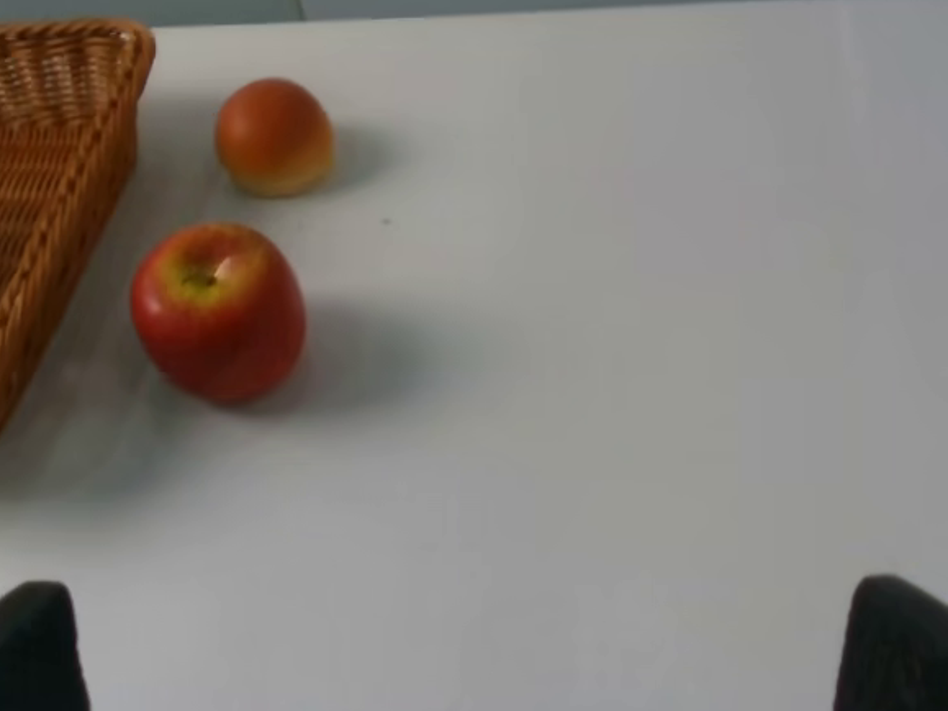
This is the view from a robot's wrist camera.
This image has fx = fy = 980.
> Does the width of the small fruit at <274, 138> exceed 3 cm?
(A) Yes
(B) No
(A)
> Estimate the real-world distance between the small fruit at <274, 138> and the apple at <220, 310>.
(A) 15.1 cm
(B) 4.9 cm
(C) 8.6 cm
(A)
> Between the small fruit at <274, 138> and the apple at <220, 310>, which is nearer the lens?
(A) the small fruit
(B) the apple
(B)
